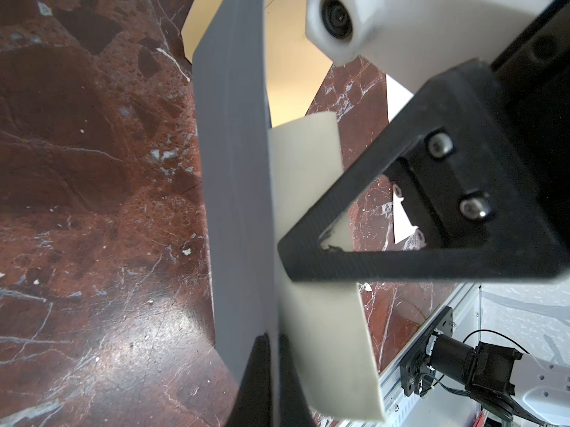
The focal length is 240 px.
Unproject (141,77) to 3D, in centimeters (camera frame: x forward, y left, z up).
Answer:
(15.8, 9.9, 8.7)

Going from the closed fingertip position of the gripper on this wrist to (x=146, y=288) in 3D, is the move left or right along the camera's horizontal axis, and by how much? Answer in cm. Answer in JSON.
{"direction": "left", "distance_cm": 9.7}

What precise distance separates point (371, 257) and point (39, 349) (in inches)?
7.73

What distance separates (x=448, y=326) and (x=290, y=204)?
0.594 meters

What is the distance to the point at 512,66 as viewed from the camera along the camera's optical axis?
78mm

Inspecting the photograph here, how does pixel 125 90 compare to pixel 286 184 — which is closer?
pixel 286 184

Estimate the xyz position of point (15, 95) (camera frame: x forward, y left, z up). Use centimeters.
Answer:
(12.2, 14.8, 6.1)

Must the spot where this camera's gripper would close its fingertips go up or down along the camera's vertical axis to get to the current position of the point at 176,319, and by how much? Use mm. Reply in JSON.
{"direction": "down", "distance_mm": 29}

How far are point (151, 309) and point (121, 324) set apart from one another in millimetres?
20

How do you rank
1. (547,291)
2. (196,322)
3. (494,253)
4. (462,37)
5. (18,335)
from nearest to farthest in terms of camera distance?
(494,253) → (462,37) → (18,335) → (196,322) → (547,291)

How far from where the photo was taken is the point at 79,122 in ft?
0.458

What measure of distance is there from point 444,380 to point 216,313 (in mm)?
559

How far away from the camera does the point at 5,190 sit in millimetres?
122

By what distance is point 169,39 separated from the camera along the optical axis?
167 millimetres

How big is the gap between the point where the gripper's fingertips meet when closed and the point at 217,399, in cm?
17.1

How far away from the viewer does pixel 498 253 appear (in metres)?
0.072

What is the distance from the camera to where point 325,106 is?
26.9 centimetres

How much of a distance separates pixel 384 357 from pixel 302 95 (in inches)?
15.20

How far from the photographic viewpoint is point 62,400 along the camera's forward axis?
0.476 ft

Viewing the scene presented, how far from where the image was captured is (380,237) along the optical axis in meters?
0.359

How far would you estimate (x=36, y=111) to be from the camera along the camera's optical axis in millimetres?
128

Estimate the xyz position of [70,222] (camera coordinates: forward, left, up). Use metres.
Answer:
(0.140, 0.133, -0.006)

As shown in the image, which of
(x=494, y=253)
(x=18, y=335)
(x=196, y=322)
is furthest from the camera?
(x=196, y=322)

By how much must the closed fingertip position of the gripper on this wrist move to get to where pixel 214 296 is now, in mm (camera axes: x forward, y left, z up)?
(102, 54, -15)

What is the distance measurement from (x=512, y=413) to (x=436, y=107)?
0.492 metres

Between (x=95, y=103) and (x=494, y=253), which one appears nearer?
(x=494, y=253)

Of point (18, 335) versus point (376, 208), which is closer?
point (18, 335)
